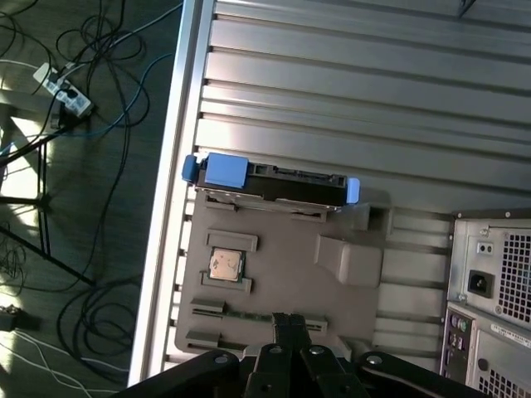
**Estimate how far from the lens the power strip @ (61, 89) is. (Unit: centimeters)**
Around 117.0cm.

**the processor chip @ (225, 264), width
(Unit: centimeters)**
Around 3.6cm.

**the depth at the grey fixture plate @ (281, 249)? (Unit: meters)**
Around 0.367m.

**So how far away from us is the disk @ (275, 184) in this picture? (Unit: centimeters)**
Around 22.2cm.

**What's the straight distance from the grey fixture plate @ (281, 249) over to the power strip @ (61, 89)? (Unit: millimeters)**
Around 1195mm.

